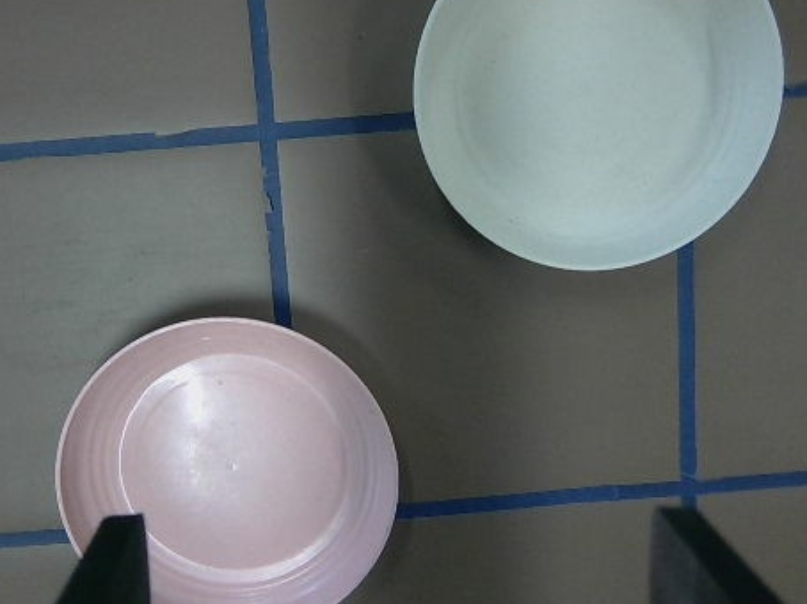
Question: Rotating the image by a full turn, which half holds the pink plate located at 226,473, right or left?
Answer: Left.

Question: To find the pink plate located at 226,473 in a copy of this photo rotated 180 degrees, should you look on the right or left?
Answer: Right.

Question: Seen through the front of a slide of this image, which side holds the cream plate located at 598,82, right or left?
Answer: Right.

